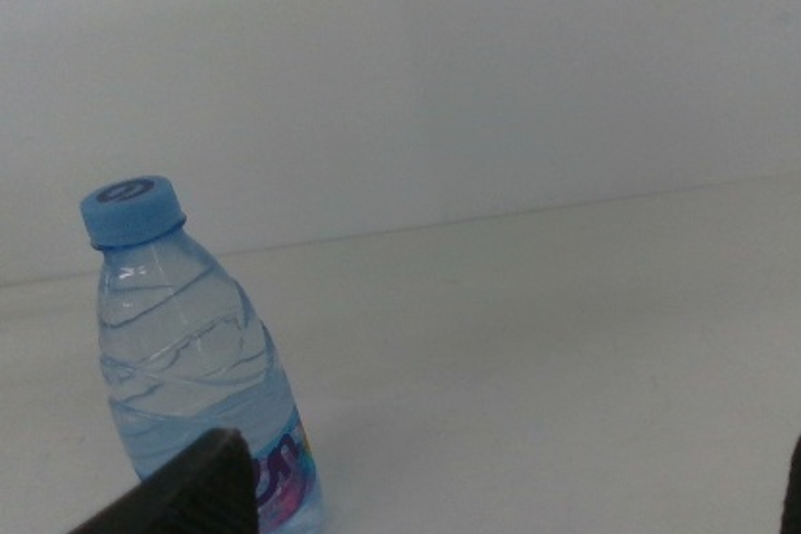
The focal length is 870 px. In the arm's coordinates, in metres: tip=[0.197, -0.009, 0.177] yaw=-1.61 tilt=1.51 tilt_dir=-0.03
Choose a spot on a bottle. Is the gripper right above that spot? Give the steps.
Bottle: pixel (193, 371)
Spot straight below the gripper: below the image
Gap right in the image ~ -0.118 m
Gap up in the image ~ 0.176 m
Image right, in the arm's axes = (cos(yaw), sin(yaw)) = (cos(-1.61), sin(-1.61)) = (-0.039, -0.999)
Image up, in the arm's axes = (-sin(yaw), cos(yaw)) = (0.999, -0.039)
Move = gap right * image right + gap up * image up = -0.118 * (-0.039, -0.999) + 0.176 * (0.999, -0.039) = (0.180, 0.111) m
Goal = tip + move = (0.197, -0.009) + (0.180, 0.111) = (0.377, 0.102) m
Distance to move = sqrt(0.180**2 + 0.111**2) = 0.211 m
Lined up (within 0.02 m)? 0.211 >= 0.02, so no
